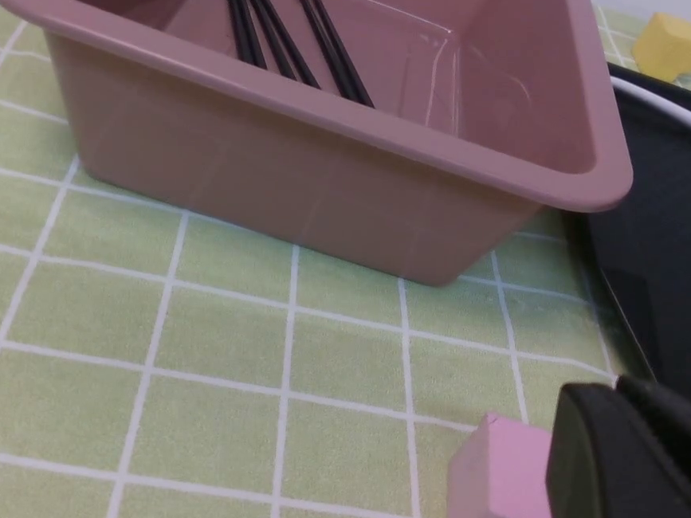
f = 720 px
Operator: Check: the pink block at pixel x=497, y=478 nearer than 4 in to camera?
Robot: No.
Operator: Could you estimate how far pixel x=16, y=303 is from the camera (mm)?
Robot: Roughly 253 mm.
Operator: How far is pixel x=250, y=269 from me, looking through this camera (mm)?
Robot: Roughly 298 mm.
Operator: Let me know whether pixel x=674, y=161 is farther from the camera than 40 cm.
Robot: Yes.
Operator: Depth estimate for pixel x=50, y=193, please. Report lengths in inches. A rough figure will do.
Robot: Roughly 11 in.
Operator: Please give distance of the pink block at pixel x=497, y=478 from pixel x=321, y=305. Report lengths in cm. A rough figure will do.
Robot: Roughly 10 cm.
